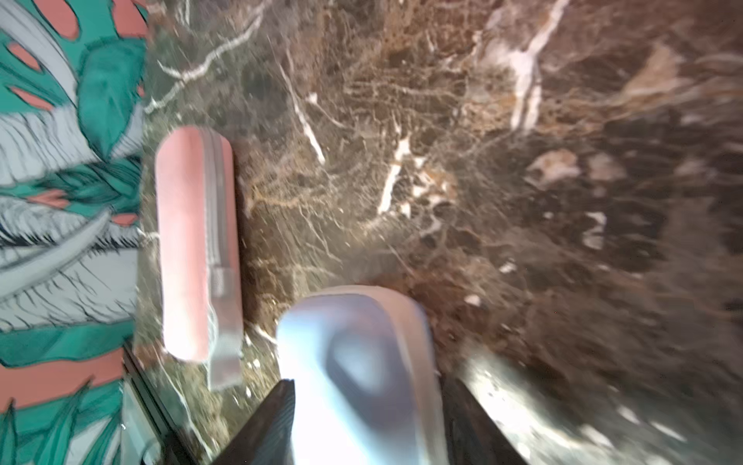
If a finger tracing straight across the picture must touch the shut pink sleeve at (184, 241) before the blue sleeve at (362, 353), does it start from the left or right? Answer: left
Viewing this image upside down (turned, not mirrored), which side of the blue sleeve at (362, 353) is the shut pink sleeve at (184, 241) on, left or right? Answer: right
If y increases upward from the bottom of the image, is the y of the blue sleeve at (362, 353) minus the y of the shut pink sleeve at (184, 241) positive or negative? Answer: negative
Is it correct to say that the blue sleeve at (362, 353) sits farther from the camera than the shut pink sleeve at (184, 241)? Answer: no
